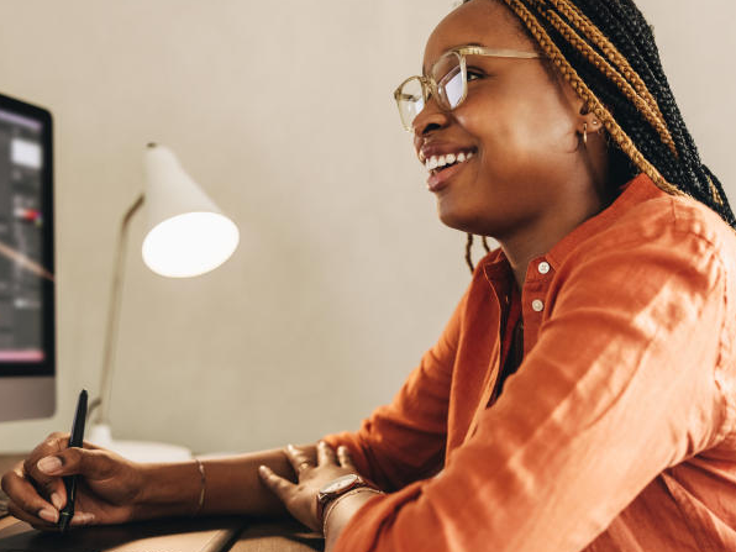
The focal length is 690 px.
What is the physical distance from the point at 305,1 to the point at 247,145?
342 millimetres

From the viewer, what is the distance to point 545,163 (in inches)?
34.7

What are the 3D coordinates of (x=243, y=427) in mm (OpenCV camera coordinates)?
(-277, 344, 1569)

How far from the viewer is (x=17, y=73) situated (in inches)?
66.0

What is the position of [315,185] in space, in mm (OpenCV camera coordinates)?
(-114, -201, 1574)

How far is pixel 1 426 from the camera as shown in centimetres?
167

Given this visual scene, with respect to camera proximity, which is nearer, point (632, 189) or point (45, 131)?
point (632, 189)

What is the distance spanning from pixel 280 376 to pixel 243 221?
359 millimetres

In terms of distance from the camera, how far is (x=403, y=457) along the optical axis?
3.87ft

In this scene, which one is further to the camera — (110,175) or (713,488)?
(110,175)

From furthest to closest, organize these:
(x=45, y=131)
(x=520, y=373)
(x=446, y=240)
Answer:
1. (x=446, y=240)
2. (x=45, y=131)
3. (x=520, y=373)

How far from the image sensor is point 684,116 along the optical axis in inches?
56.8

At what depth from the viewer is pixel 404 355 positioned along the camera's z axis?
153 cm

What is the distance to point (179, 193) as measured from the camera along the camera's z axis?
1276 millimetres

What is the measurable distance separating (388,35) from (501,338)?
859 mm

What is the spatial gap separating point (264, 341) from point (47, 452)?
723 millimetres

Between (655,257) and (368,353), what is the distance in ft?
3.16

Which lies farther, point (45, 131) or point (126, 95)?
point (126, 95)

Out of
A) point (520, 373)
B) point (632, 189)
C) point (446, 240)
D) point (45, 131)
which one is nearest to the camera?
point (520, 373)

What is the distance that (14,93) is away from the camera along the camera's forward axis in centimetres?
168

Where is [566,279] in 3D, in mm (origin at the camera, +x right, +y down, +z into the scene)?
(219, 4, 742)

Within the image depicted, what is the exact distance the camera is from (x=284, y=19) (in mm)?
1589

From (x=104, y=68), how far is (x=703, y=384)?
58.6 inches
